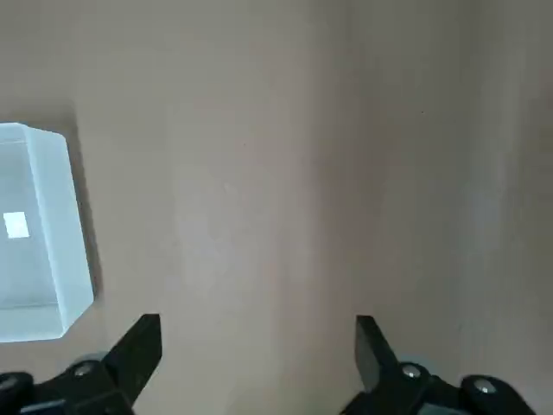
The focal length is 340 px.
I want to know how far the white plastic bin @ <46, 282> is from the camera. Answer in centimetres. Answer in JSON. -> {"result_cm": 60.4}
